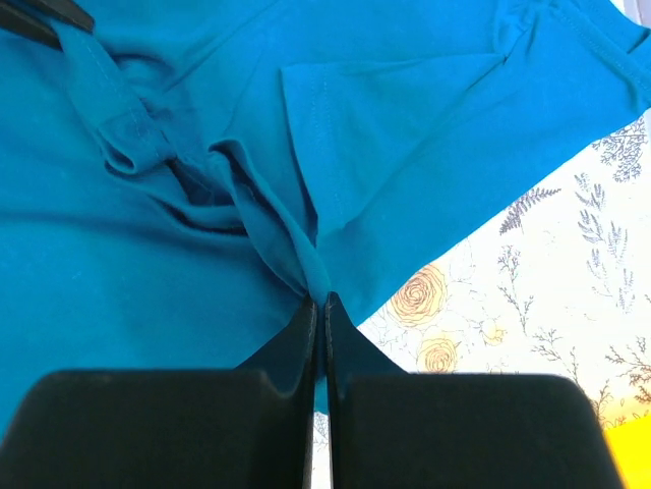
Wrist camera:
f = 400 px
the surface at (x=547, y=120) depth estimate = 22.4 centimetres.
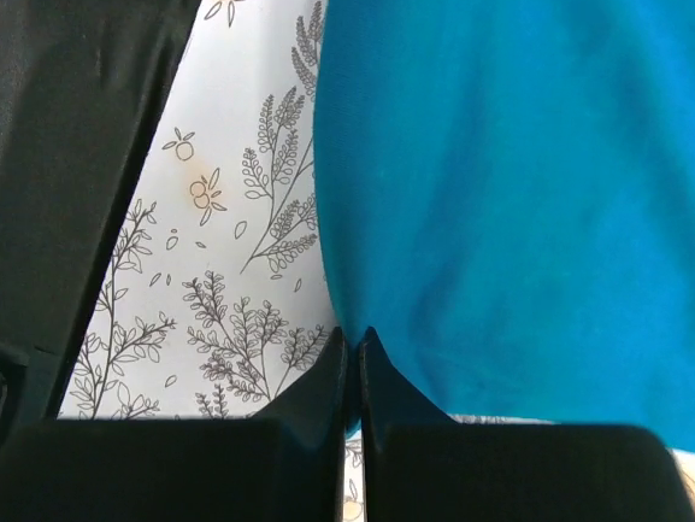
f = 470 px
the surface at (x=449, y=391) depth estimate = 16.6 centimetres.
